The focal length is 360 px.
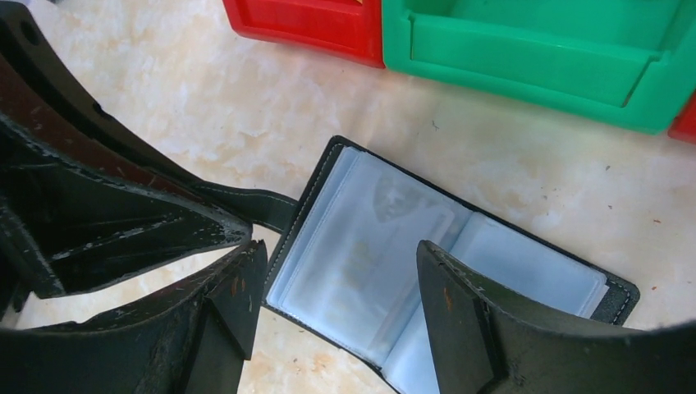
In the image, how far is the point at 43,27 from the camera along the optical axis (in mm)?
433

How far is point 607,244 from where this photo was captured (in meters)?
0.16

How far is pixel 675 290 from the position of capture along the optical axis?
144 millimetres

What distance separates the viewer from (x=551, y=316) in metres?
0.07

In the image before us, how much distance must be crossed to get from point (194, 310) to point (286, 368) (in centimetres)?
16.0

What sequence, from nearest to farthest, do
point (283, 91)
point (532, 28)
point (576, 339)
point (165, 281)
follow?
point (576, 339) < point (532, 28) < point (283, 91) < point (165, 281)

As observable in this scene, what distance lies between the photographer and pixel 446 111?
196 mm

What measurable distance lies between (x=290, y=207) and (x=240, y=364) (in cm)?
8.9

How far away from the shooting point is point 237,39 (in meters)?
0.28

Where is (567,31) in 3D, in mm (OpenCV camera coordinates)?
(107, -82, 171)

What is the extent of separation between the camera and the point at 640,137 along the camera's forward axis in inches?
6.12

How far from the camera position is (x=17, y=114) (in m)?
0.10

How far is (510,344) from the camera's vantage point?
0.07 metres

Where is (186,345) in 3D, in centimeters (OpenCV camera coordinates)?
(-3.5, 3.2, 7.6)

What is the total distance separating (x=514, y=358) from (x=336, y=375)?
0.16 meters

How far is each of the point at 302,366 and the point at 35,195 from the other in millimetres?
160

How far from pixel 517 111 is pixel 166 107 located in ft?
0.91

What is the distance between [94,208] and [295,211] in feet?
0.29

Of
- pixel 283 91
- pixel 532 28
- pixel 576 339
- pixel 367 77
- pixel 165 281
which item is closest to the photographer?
pixel 576 339

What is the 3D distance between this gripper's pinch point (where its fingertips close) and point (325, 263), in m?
0.04

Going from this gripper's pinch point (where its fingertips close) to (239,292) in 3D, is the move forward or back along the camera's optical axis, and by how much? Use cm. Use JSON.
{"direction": "back", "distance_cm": 3.7}

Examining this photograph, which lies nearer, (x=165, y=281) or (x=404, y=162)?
(x=404, y=162)

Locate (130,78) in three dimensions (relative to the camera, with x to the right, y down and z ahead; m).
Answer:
(-0.209, -0.116, 0.337)

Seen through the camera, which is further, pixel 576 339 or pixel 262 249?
pixel 262 249

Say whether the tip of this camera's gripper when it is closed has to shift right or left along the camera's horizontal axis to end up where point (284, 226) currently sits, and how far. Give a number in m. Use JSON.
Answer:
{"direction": "left", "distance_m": 0.030}

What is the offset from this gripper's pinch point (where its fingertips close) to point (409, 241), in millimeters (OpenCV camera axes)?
(34, 1, 28)

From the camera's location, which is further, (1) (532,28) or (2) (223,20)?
(2) (223,20)
